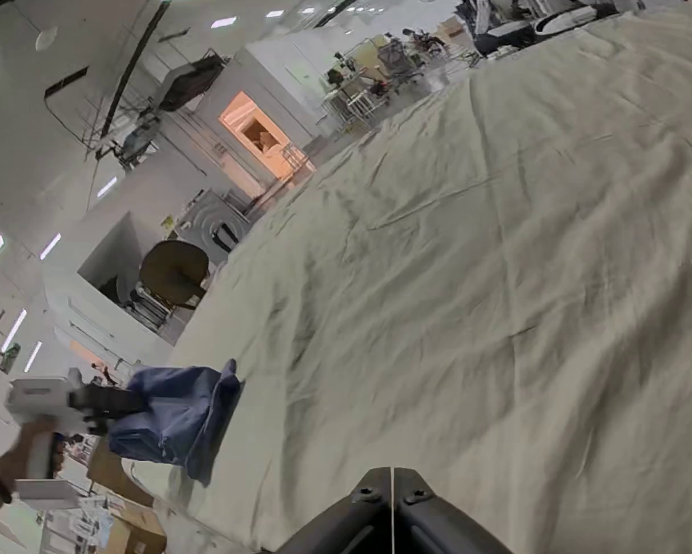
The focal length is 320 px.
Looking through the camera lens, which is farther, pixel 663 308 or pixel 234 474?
pixel 234 474

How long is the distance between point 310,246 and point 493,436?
472mm

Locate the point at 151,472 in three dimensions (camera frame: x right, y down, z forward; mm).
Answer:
(-397, 353, 484)

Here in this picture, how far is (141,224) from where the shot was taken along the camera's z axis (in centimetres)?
658.5

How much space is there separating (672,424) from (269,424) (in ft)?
1.06

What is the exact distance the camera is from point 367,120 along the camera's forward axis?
210.30 inches

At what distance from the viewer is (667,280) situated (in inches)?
4.86

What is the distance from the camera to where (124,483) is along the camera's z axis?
1586 mm

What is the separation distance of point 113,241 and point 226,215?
559.4 cm

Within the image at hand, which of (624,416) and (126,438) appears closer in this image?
(624,416)

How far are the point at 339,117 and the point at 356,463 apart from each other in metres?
7.26

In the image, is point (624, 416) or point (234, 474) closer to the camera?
point (624, 416)

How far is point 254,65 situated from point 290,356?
25.716ft

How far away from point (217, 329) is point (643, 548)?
752 millimetres

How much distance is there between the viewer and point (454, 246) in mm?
286

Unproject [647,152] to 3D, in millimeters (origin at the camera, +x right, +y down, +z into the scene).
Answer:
(254, -127, 189)

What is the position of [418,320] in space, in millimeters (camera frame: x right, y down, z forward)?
(57, 34, 252)

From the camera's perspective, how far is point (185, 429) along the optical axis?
35.8 cm

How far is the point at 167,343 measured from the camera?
6128 mm

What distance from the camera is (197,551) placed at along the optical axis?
97.8 centimetres

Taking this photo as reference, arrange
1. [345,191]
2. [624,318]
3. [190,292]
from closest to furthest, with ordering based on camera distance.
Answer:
[624,318]
[345,191]
[190,292]

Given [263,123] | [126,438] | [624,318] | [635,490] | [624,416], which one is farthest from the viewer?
[263,123]

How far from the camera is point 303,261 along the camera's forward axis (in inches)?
21.37
